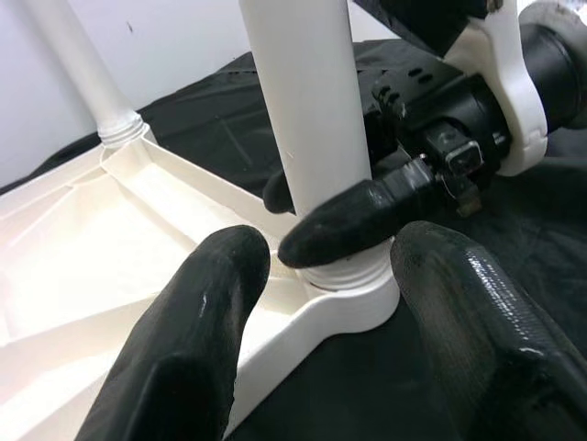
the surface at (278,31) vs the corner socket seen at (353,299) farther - The corner socket seen at (353,299).
